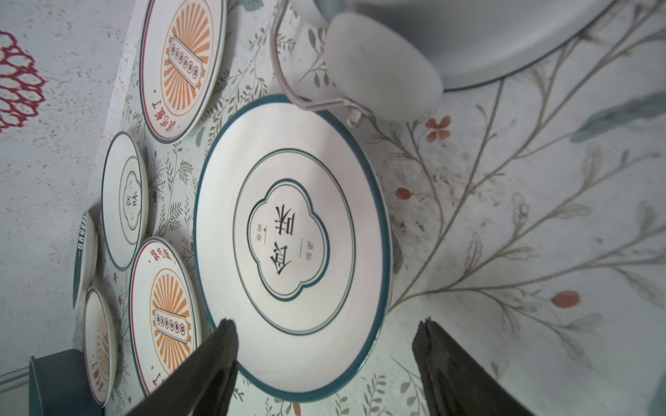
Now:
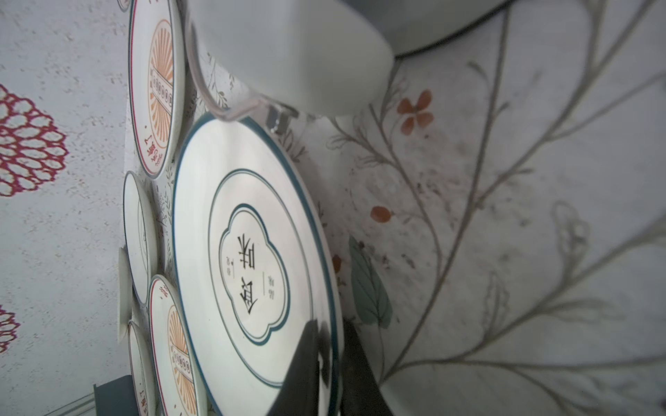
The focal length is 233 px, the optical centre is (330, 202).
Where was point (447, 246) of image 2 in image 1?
[448, 216]
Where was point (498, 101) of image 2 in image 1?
[491, 131]
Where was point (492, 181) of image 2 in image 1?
[481, 178]
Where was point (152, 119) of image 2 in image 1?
[164, 86]
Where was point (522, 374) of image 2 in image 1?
[484, 293]
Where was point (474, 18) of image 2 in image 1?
[484, 80]
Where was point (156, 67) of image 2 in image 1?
[180, 37]
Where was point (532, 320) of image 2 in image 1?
[494, 260]
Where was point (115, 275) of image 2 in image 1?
[72, 240]
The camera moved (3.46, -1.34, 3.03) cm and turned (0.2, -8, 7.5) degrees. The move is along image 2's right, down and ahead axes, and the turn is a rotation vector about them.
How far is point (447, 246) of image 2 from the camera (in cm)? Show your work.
Match in image 1: (448, 216)
Lens distortion: small
Without the rotation = (448, 216) rotated by (-0.2, 8, -7.5) degrees = (493, 199)
Parallax in y = 199 − 246 = -47 px
Pixels from centre = 199 − 202 = -3 px
Depth = (focal length × move down − pixels from centre × move ahead) / parallax = (233 × (-1.34) − (-3) × 3.03) / (-47) = (-312.22 − (-9.09)) / (-47) = -303.13 / (-47) = 6.4 cm
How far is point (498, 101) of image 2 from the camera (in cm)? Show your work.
Match in image 1: (491, 131)
Lens distortion: small
Without the rotation = (491, 131) rotated by (-0.2, 8, -7.5) degrees = (532, 99)
Parallax in x = 532 − 498 = 34 px
Pixels from centre = 532 − 330 = 202 px
Depth = (focal length × move right − pixels from centre × move ahead) / parallax = (233 × 3.46 − 202 × 3.03) / 34 = (806.18 − 612.06) / 34 = 194.12 / 34 = 5.7 cm
